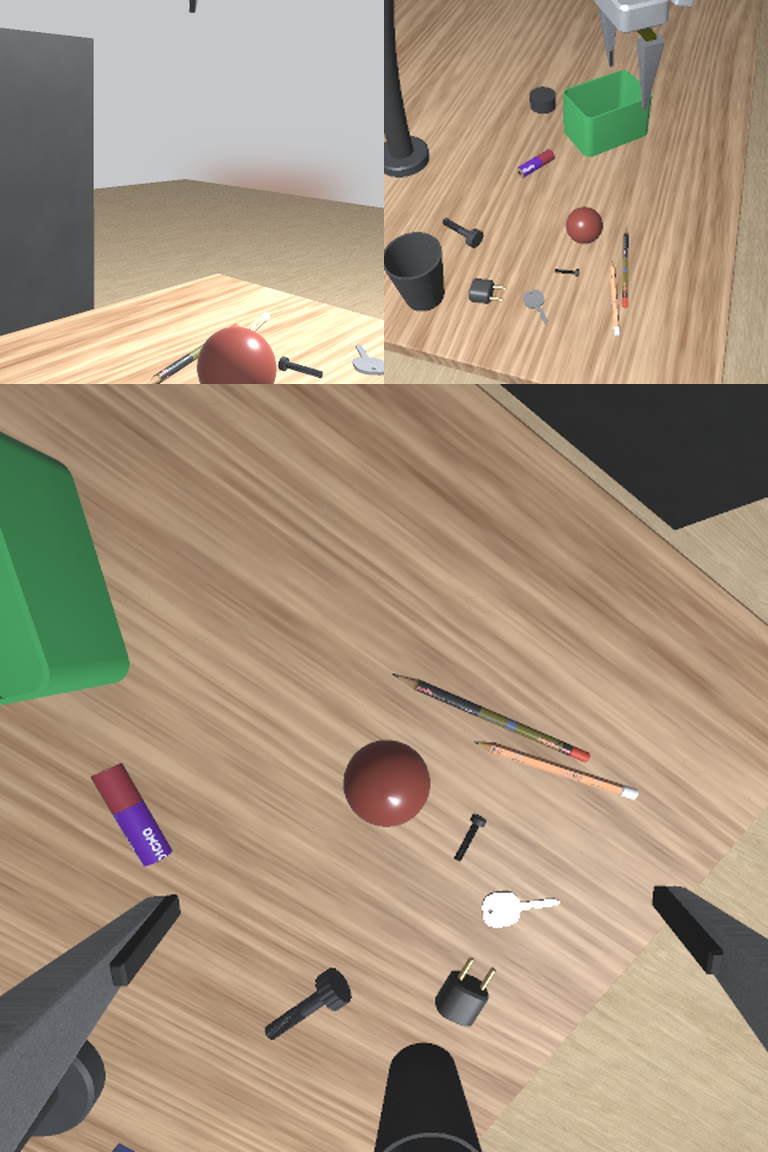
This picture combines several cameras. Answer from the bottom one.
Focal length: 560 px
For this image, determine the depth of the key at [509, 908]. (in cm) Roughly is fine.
41 centimeters

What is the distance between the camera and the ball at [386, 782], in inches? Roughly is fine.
13 inches

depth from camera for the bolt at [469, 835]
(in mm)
395 millimeters

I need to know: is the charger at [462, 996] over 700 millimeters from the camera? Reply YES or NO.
NO

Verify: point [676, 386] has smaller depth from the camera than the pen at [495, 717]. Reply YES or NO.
NO

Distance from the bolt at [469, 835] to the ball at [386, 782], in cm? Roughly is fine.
9 centimeters

